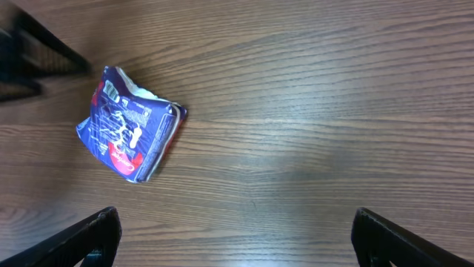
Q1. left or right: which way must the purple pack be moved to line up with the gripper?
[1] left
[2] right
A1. [2] right

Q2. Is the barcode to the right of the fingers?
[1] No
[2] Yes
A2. [1] No

